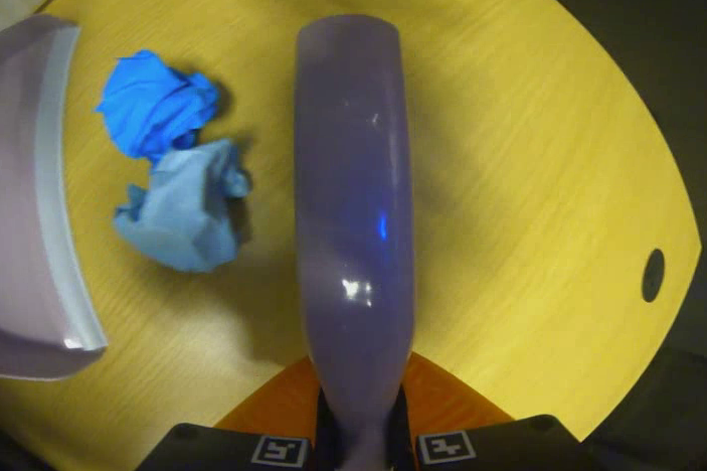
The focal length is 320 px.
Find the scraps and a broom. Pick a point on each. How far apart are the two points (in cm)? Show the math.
Scraps: at (171, 165), depth ≈ 9.5 cm
Broom: at (355, 200), depth ≈ 9.3 cm
Offset across the image ≈ 6.4 cm
Depth offset = 9.5 − 9.3 = 0.2 cm
Distance = √(offset across the image² + depth offset²) = √(6.4² + 0.2²) = 6.4 cm
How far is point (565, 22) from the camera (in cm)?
16.0
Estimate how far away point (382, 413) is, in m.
0.094
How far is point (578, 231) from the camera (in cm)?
15.5
